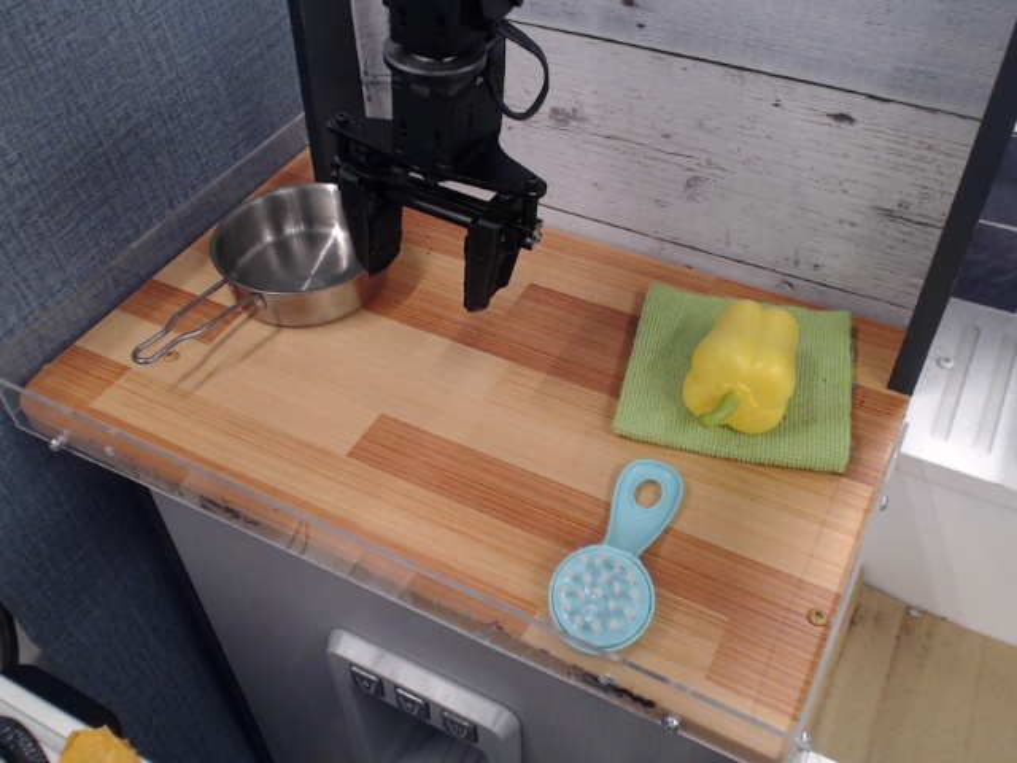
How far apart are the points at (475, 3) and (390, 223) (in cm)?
11.9
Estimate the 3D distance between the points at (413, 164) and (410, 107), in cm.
2.4
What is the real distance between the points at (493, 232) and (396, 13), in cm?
9.1
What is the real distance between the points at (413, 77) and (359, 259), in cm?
10.5
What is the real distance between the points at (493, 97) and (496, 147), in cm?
2.0
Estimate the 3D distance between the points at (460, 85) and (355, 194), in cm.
7.4
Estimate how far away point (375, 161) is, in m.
0.420
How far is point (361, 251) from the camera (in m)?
0.437
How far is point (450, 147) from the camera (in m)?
0.383
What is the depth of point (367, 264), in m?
0.441
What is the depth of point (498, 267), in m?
0.405
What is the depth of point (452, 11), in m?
0.347
